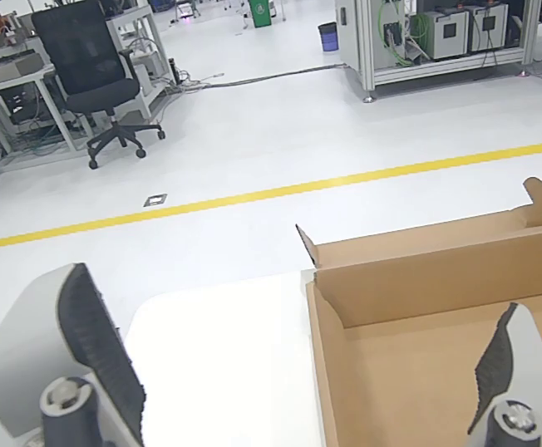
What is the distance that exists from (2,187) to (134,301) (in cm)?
212.8

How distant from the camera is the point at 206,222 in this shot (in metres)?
2.06

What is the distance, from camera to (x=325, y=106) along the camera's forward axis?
3103 millimetres

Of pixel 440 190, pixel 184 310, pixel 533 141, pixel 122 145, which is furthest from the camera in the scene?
pixel 122 145

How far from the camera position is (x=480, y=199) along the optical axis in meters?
1.76

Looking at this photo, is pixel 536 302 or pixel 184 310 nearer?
pixel 536 302

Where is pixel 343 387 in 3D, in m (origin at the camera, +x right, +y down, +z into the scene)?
(0.055, 0.124, 0.286)

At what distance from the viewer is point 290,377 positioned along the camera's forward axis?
36.6 centimetres

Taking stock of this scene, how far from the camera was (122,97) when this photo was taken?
3.03 meters

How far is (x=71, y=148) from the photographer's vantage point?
3.33 m

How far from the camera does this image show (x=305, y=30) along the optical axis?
518.4cm

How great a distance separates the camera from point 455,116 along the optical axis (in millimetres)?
2514

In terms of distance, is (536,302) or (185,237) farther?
(185,237)

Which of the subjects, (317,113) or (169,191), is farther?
(317,113)

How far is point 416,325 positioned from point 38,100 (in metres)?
4.09

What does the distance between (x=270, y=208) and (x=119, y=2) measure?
2674 mm

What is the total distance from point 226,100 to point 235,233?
216.3 cm

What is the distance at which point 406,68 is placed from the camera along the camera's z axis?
296.5 cm

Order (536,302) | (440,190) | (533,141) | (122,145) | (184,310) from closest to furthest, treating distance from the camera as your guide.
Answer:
(536,302)
(184,310)
(440,190)
(533,141)
(122,145)

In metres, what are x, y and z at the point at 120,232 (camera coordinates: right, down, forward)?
(-0.789, 0.048, 2.143)

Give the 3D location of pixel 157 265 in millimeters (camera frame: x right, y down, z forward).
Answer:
(-517, 192, 1832)

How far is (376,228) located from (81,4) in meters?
2.57

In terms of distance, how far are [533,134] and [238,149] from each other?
175.9cm
